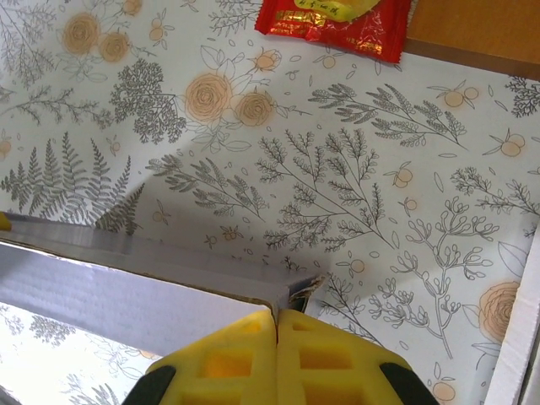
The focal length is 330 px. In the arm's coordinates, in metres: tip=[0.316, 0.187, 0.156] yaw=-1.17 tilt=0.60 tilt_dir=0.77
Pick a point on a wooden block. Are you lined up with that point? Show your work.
Wooden block: at (484, 34)
Going straight down, the gripper lands at: (323, 274)
Error right in the image: about 0.108 m
Error up in the image: about 0.149 m
Image right, in the arm's axes = (cos(yaw), sin(yaw)) = (cos(-1.17), sin(-1.17)) = (0.390, -0.921)
Image up, in the arm's axes = (-sin(yaw), cos(yaw)) = (0.921, 0.390)
Move = error right * image right + error up * image up = 0.108 * (0.390, -0.921) + 0.149 * (0.921, 0.390) = (0.179, -0.041) m
New position = tip + move = (0.316, 0.187) + (0.179, -0.041) = (0.495, 0.146) m
Length of the move = sqrt(0.179^2 + (-0.041)^2) = 0.184 m
Lined up (within 0.02 m)? 0.184 >= 0.02, so no
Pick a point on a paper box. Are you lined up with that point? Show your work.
Paper box: at (145, 294)
Going straight down, the gripper lands at: (323, 274)
Error right in the image: about -0.036 m
Error up in the image: about 0.010 m, after correcting for the viewing angle (in raw pixels, the point is below the landing spot)
Image right, in the arm's axes = (cos(yaw), sin(yaw)) = (cos(-1.17), sin(-1.17)) = (0.390, -0.921)
Image up, in the arm's axes = (-sin(yaw), cos(yaw)) = (0.921, 0.390)
Move = error right * image right + error up * image up = -0.036 * (0.390, -0.921) + 0.010 * (0.921, 0.390) = (-0.005, 0.037) m
New position = tip + move = (0.316, 0.187) + (-0.005, 0.037) = (0.311, 0.224) m
Length of the move = sqrt((-0.005)^2 + 0.037^2) = 0.037 m
Lined up (within 0.02 m)? 0.037 >= 0.02, so no
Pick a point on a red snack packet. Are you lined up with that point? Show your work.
Red snack packet: at (375, 35)
Going straight down, the gripper lands at: (323, 274)
Error right in the image: about 0.043 m
Error up in the image: about 0.161 m
Image right, in the arm's axes = (cos(yaw), sin(yaw)) = (cos(-1.17), sin(-1.17)) = (0.390, -0.921)
Image up, in the arm's axes = (-sin(yaw), cos(yaw)) = (0.921, 0.390)
Move = error right * image right + error up * image up = 0.043 * (0.390, -0.921) + 0.161 * (0.921, 0.390) = (0.165, 0.023) m
New position = tip + move = (0.316, 0.187) + (0.165, 0.023) = (0.481, 0.210) m
Length of the move = sqrt(0.165^2 + 0.023^2) = 0.167 m
Lined up (within 0.02 m)? 0.167 >= 0.02, so no
